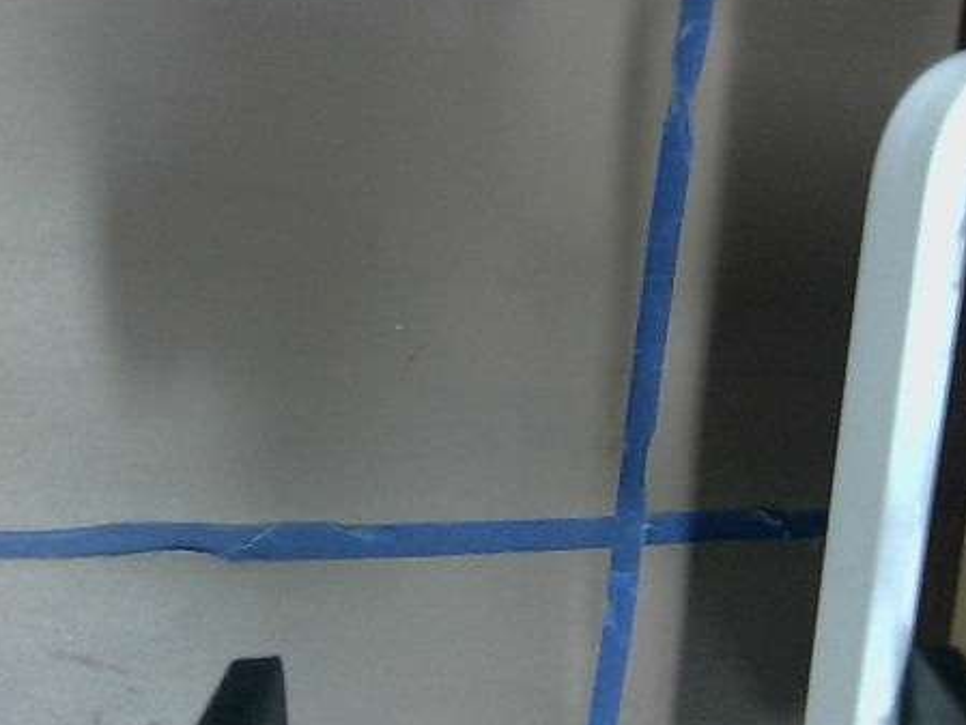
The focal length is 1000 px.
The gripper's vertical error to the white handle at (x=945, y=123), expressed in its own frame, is 8.9cm up.
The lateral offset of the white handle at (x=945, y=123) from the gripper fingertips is 6.2cm to the right.
